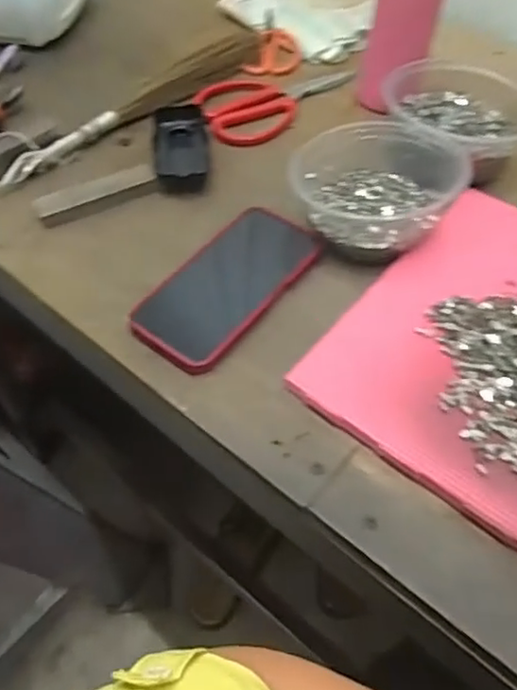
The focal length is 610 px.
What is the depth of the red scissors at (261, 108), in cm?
64.2
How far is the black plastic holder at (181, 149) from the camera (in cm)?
59.2
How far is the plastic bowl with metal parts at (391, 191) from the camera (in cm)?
51.7
